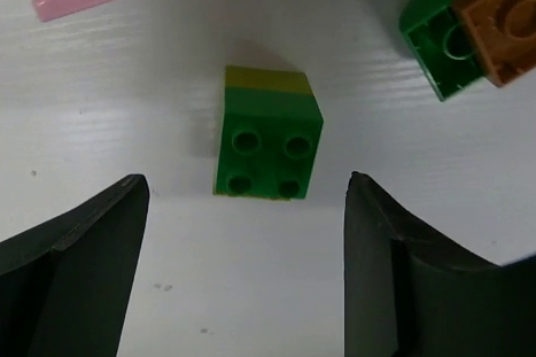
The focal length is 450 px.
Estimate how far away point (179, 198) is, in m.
0.200
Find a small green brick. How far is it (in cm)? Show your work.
Position in the image: (271, 127)
Edges: (264, 197), (275, 91)
Span in pixels = sqrt((275 - 264)^2 + (197 - 91)^2) = 107 px
True span ≈ 3.6 cm
Distance from the camera = focal length * true span / span in pixels = 450 * 3.6 / 107 = 15.1 cm
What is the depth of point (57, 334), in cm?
8.3
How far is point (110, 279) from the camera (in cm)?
11.4
